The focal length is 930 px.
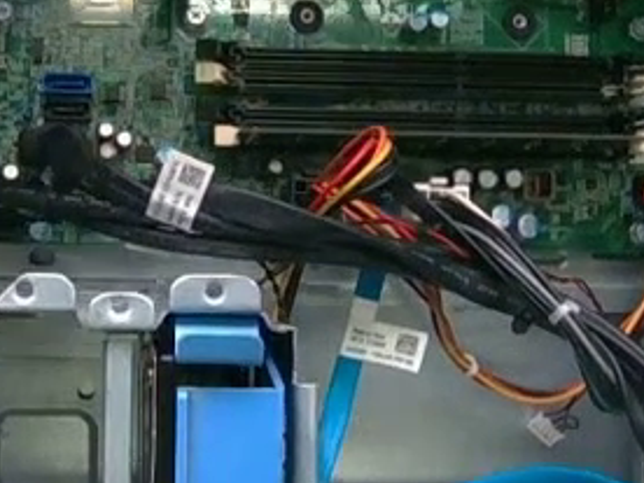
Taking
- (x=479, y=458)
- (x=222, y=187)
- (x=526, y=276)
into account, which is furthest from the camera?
(x=479, y=458)

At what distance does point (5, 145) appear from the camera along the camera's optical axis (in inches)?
12.04

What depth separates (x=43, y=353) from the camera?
319mm

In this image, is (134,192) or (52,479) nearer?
(134,192)

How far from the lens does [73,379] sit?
12.65 inches

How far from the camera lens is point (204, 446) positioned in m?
0.18

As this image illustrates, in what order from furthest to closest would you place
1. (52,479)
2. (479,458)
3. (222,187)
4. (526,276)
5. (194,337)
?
(479,458), (52,479), (526,276), (222,187), (194,337)

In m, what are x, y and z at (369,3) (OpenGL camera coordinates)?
(0.016, 0.084, -0.335)

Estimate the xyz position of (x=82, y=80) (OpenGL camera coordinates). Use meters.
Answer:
(-0.081, 0.055, -0.308)

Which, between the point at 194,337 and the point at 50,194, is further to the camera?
the point at 50,194

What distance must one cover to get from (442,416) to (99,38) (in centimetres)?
18.4

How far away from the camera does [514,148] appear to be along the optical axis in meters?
0.33

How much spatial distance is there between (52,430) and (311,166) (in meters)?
0.13

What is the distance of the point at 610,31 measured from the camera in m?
0.35

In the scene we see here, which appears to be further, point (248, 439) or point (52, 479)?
point (52, 479)

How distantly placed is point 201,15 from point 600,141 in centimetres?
14.0

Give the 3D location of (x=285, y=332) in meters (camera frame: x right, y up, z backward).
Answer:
(-0.008, -0.019, -0.191)

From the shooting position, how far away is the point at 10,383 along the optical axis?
1.039 ft

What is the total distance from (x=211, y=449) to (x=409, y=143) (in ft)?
0.54

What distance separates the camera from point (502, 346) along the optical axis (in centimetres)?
35.2

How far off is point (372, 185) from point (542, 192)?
0.314 feet

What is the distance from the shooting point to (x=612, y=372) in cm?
27.2

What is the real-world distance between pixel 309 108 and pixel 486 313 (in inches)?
3.98
